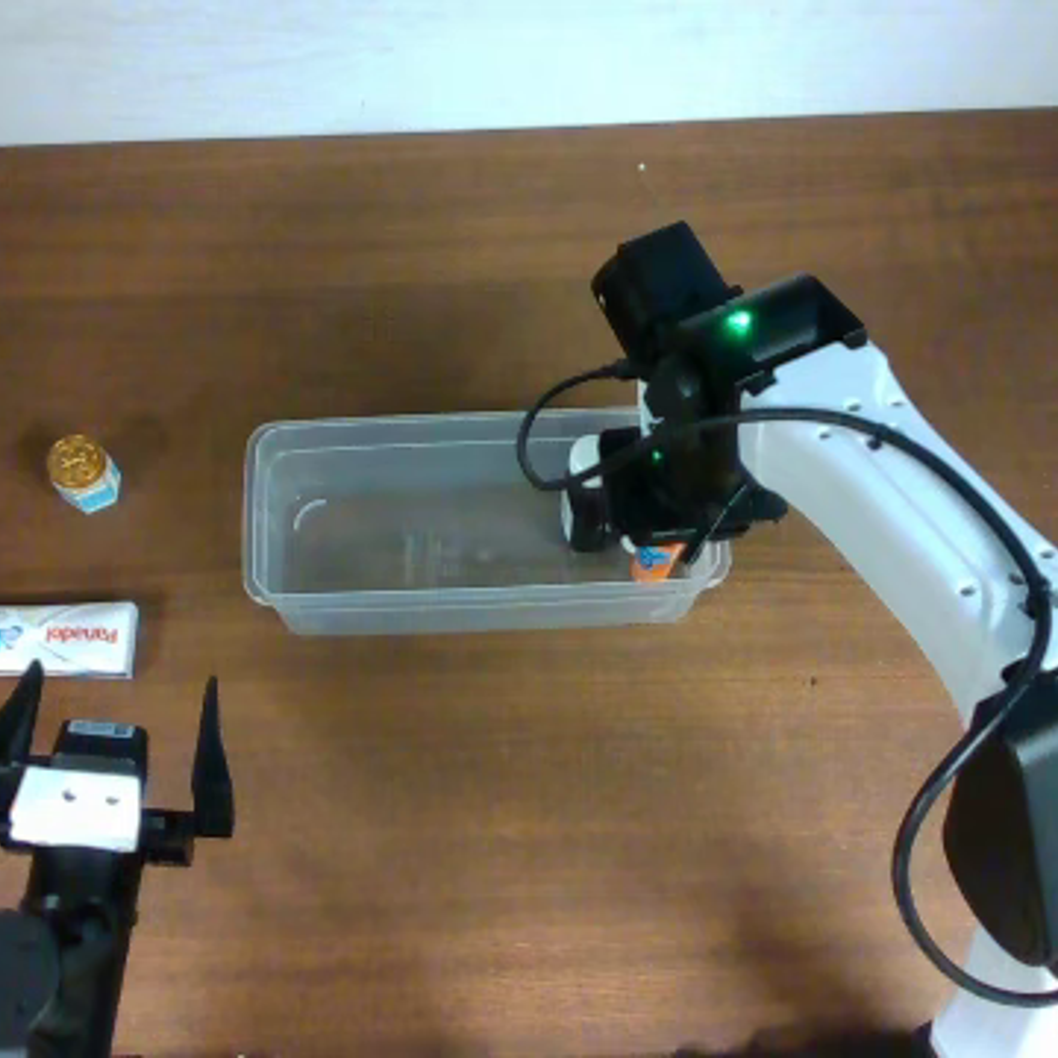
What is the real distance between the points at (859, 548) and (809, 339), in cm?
9.7
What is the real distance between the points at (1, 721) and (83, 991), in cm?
16.4
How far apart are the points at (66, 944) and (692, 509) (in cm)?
39.1
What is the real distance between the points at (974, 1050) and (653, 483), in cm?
33.1
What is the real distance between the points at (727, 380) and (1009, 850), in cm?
22.5
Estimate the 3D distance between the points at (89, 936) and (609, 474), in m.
0.371
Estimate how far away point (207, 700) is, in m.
0.753
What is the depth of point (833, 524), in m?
0.571
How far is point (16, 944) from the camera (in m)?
0.601
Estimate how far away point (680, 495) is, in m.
0.737
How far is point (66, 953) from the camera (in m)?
0.608
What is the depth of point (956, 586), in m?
0.499
